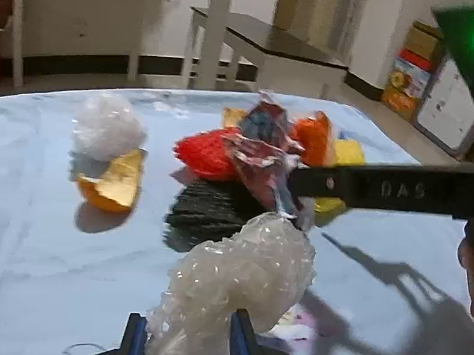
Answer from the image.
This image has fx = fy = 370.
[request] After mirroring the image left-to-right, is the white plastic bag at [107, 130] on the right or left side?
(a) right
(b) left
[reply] (a) right
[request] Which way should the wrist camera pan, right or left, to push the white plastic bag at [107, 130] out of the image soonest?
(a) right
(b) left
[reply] (a) right
